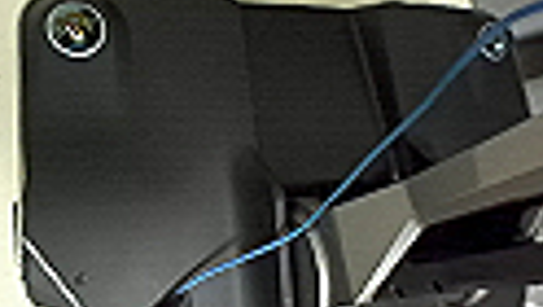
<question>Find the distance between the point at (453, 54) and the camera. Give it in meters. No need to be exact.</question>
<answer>0.54 meters or so.</answer>
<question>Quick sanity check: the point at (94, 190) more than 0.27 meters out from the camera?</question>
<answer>yes</answer>
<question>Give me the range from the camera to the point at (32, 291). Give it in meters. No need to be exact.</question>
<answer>Roughly 0.39 meters from the viewpoint.</answer>
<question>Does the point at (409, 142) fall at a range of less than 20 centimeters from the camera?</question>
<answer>no</answer>
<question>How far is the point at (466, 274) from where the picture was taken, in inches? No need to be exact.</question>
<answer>That's 10 inches.</answer>
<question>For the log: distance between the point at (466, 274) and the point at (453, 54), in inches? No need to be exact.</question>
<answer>That's roughly 15 inches.</answer>
